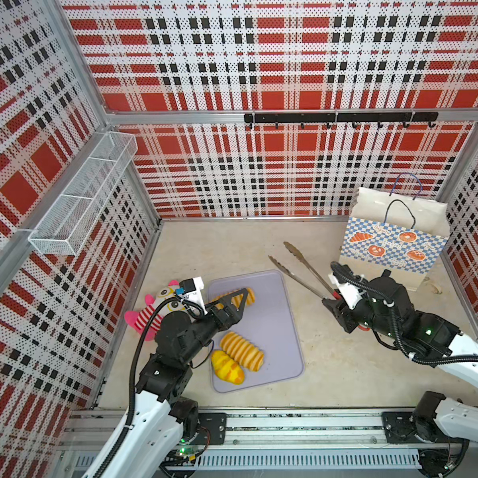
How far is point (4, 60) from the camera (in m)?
0.600
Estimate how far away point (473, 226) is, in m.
1.018
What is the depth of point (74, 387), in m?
0.783
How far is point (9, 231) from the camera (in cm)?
60.8
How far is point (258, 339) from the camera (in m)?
0.900
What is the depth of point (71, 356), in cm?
78.3
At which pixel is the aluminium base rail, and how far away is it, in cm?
(259, 443), 73.9 cm
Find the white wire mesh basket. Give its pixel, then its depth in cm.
(64, 230), 69.2 cm
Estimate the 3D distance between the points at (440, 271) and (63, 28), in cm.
133.2
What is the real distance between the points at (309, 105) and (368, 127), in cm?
21.4
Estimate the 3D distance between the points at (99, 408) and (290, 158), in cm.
96.6
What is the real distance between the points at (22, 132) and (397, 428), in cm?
112.3
